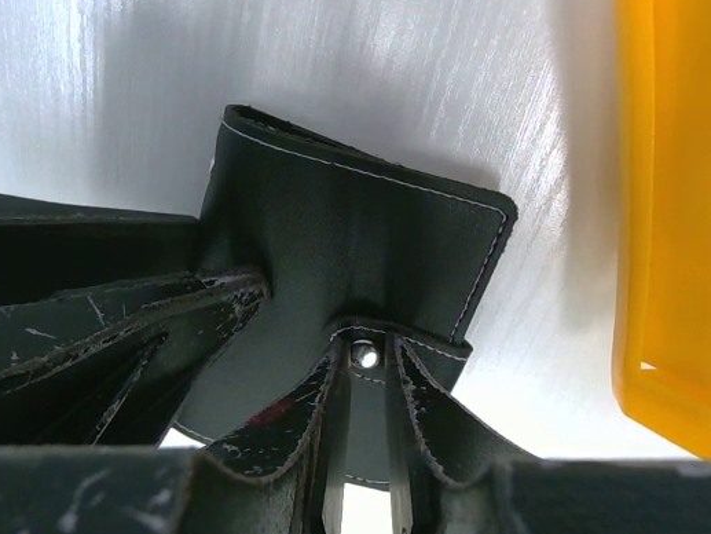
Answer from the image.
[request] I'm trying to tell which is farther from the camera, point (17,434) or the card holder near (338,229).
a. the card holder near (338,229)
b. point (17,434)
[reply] a. the card holder near (338,229)
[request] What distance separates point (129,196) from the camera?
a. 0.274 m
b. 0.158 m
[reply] b. 0.158 m
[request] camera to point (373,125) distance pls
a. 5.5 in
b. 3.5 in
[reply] a. 5.5 in
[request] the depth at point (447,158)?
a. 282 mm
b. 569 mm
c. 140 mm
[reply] c. 140 mm
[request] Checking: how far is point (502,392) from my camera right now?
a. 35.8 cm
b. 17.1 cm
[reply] b. 17.1 cm
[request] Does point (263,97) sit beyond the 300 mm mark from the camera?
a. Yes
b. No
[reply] b. No
